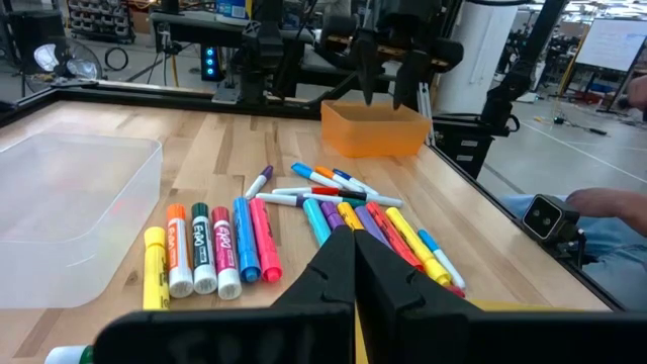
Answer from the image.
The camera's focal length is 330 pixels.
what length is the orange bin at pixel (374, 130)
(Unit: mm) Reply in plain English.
The longest side of the orange bin at pixel (374, 130) is approximately 201mm.
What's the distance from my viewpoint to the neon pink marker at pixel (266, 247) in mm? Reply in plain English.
Looking through the camera, the neon pink marker at pixel (266, 247) is about 311mm away.
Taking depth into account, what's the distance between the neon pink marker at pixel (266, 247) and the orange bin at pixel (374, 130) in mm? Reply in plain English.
The actual distance between the neon pink marker at pixel (266, 247) and the orange bin at pixel (374, 130) is close to 340mm.
